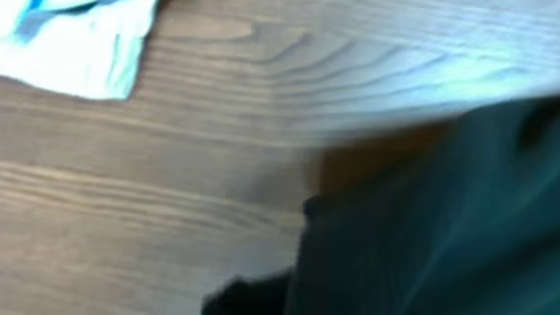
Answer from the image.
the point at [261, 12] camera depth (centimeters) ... 37
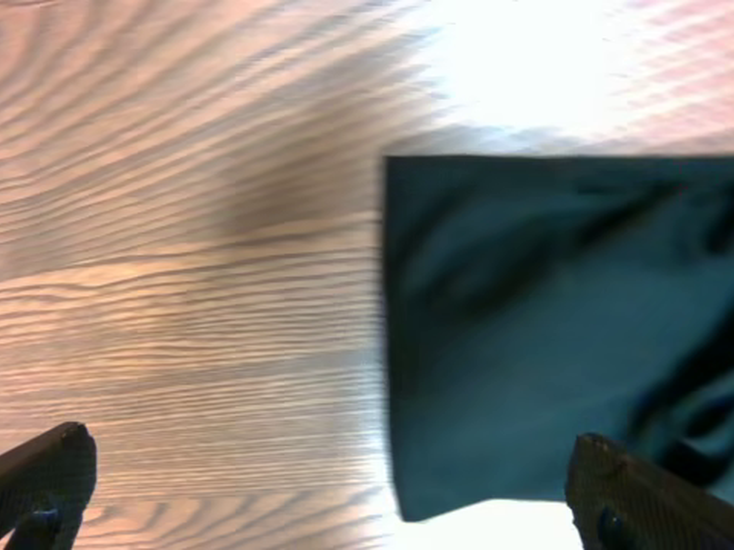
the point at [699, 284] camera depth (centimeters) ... 21
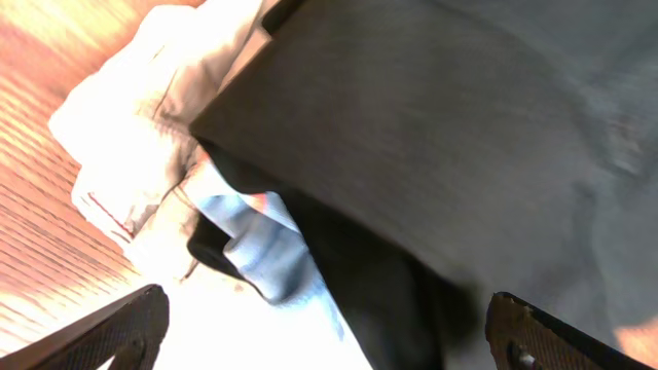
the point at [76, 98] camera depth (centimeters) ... 15
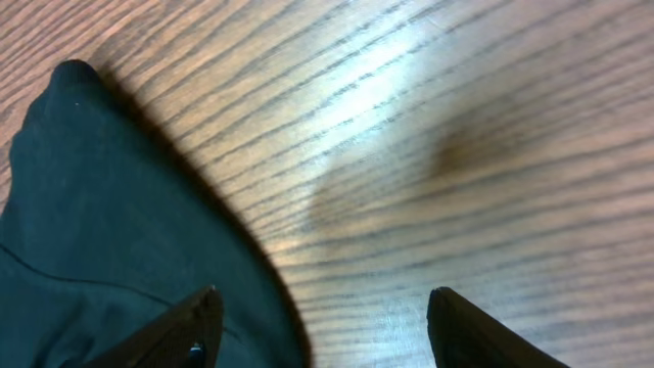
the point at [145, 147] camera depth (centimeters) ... 16
